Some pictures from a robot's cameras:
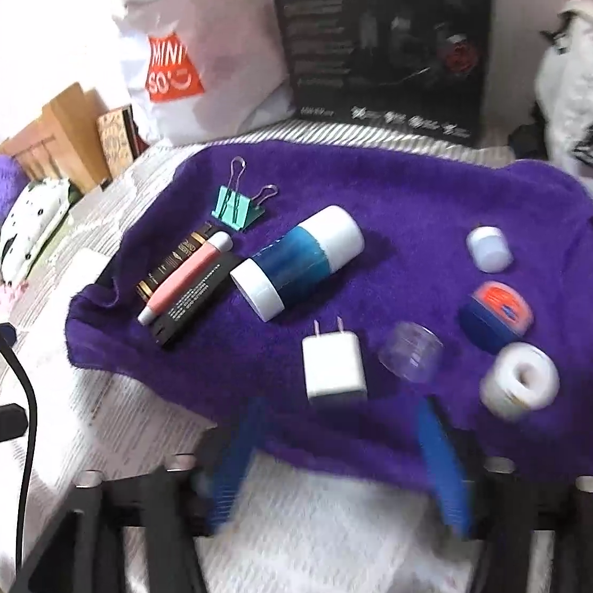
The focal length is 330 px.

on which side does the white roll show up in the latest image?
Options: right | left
right

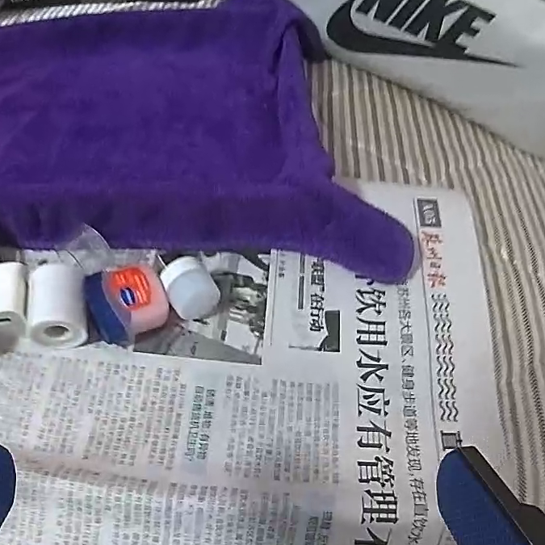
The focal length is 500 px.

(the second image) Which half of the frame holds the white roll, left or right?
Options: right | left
left

